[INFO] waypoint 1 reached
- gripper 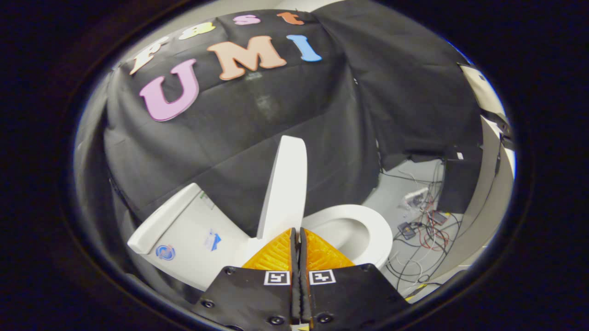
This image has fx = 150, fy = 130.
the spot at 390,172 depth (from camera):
1128 mm.
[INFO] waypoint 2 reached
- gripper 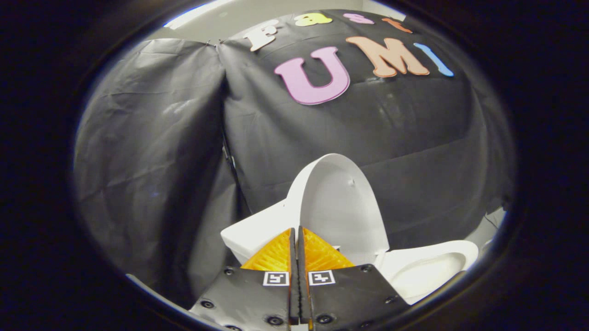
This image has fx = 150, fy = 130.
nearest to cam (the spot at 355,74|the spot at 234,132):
The spot at 355,74.
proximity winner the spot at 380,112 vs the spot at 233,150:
The spot at 380,112.
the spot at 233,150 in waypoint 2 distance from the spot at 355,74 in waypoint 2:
667 mm.
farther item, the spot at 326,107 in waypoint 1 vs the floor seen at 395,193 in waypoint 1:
The floor seen at 395,193 in waypoint 1.
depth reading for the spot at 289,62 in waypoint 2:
514 mm.
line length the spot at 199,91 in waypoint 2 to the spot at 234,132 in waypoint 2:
311 mm.
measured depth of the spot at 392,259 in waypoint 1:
463 mm.
